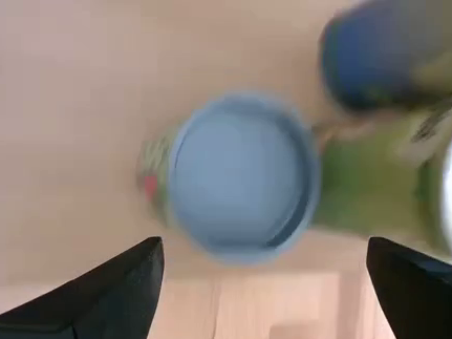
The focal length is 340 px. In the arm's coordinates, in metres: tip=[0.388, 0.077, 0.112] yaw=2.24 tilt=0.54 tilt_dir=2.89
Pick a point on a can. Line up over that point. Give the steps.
Can: at (228, 171)
Where the gripper would land: (238, 237)
Offset right in the picture ≈ -0.004 m
Offset up in the picture ≈ 0.025 m
Picture right, in the arm's axes = (cos(yaw), sin(yaw)) = (cos(2.24), sin(2.24)) = (-0.620, 0.784)
Picture up, in the arm's axes = (-sin(yaw), cos(yaw)) = (-0.784, -0.620)
Move = offset right × picture right + offset up × picture up = -0.004 × (-0.620, 0.784) + 0.025 × (-0.784, -0.620) = (-0.017, -0.019) m
New position = tip + move = (0.388, 0.077) + (-0.017, -0.019) = (0.371, 0.058) m
Length of the move = √((-0.017)² + (-0.019)²) = 0.025 m
Lined up before moving (within 0.02 m)? 0.025 ≥ 0.02, so no
